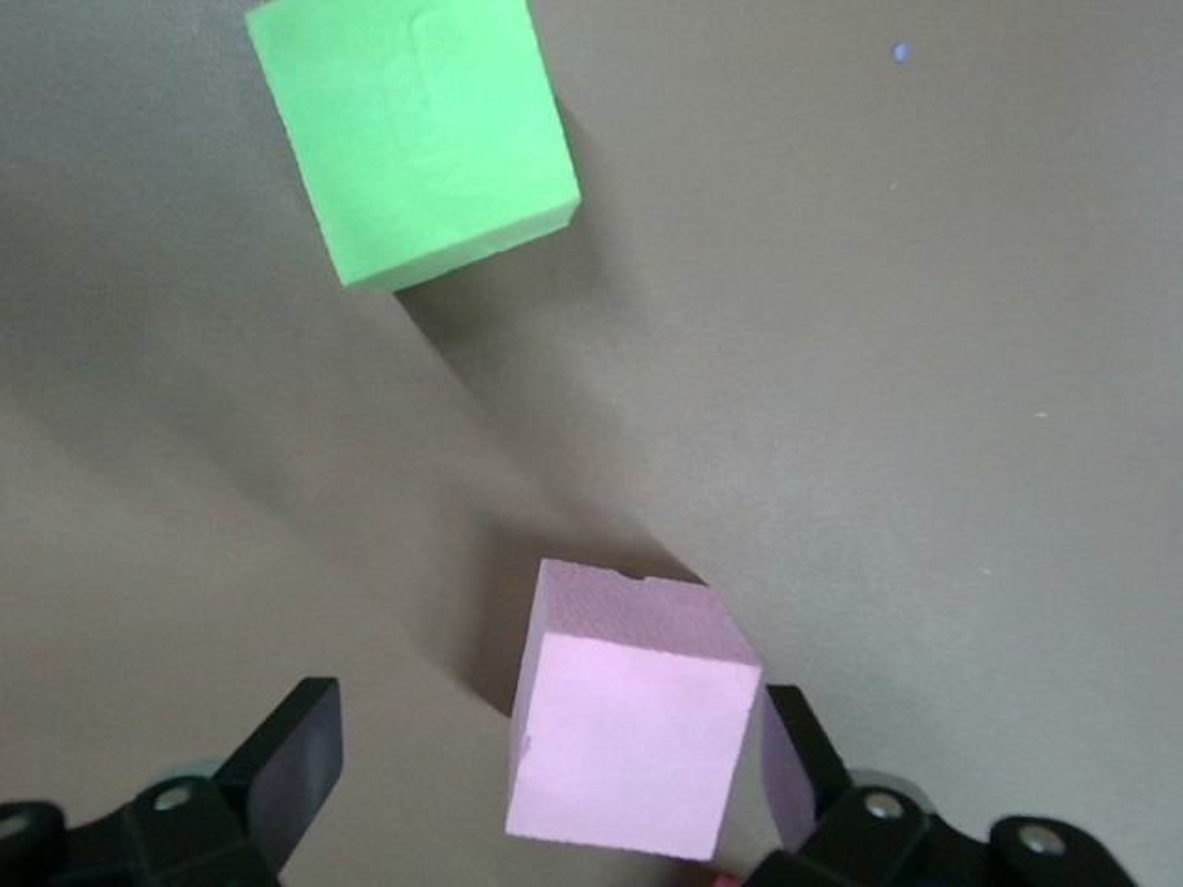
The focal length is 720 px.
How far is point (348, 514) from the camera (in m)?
0.235
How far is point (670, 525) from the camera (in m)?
0.245
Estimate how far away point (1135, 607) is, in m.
0.264
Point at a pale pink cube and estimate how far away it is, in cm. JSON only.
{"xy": [638, 679], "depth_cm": 18.9}
